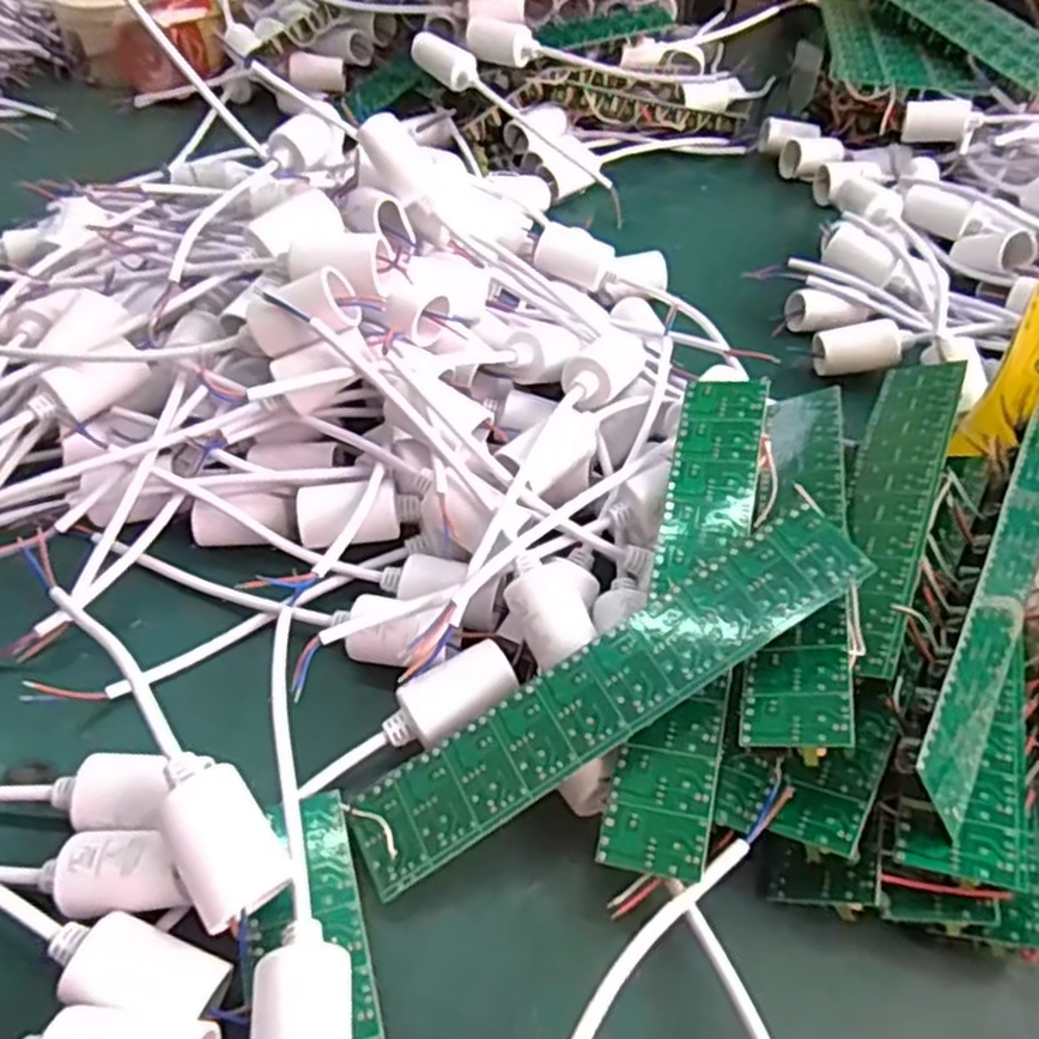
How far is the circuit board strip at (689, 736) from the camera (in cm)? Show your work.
Edges: (747, 385), (650, 876)
Physical size ≈ 19.3 cm
Apparent size = √((747 - 650)² + (876 - 385)²) = 500 px
Focal length ≈ 850 px
Distance from the camera = focal length · physical size / apparent size = 850 · 19.3 / 500 = 32.8 cm
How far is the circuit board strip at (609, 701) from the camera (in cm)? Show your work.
Edges: (360, 856), (841, 530)
Physical size ≈ 20.8 cm
Apparent size = √((841 - 360)² + (856 - 530)²) = 581 px
Distance from the camera = focal length · physical size / apparent size = 850 · 20.8 / 581 = 30.4 cm
